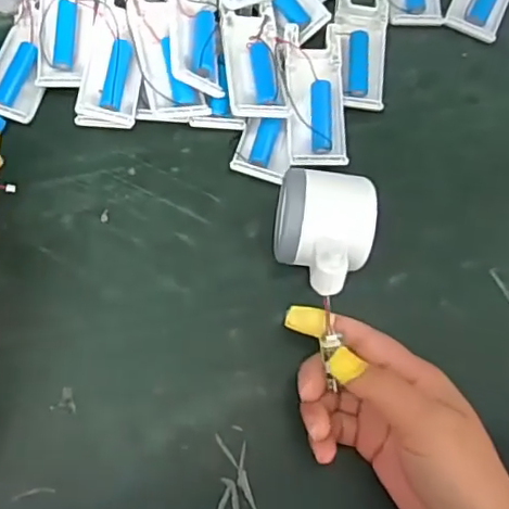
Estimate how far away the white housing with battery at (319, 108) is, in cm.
43.6
